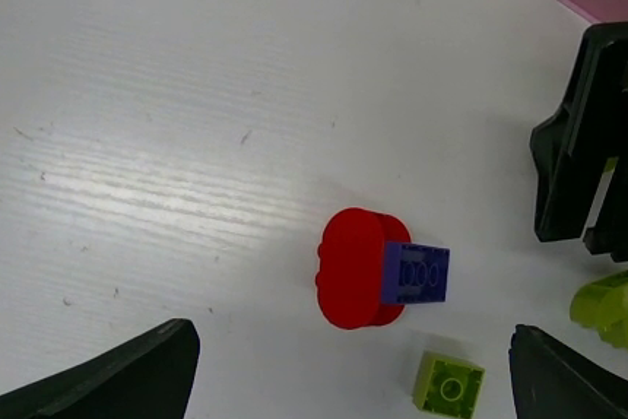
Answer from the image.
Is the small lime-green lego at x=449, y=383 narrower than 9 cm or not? Yes.
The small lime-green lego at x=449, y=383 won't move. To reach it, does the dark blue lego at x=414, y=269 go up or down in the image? Down.
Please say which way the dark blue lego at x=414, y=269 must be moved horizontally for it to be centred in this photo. Left.
